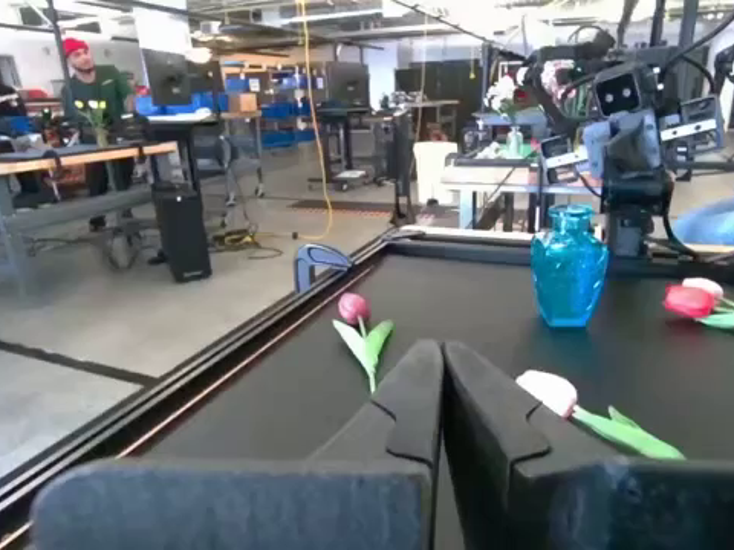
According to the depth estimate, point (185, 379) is 0.451 metres from the camera.
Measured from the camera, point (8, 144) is 3.316 metres away.
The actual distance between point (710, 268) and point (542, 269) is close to 0.296 metres.
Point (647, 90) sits 0.506 metres from the camera.
